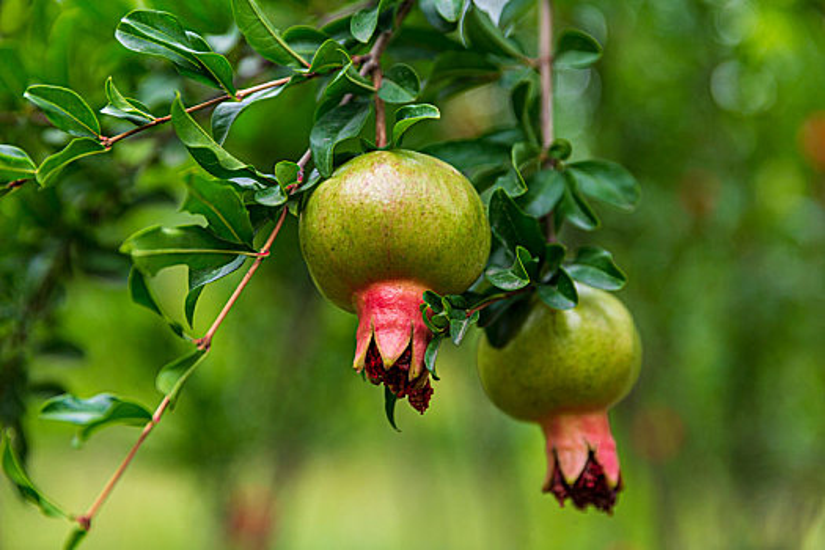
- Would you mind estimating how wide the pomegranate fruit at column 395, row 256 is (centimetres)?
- roughly 6.3 cm
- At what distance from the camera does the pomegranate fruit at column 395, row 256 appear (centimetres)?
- It's roughly 40.5 cm from the lens.
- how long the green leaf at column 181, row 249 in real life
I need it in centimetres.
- Around 4.4 cm long.
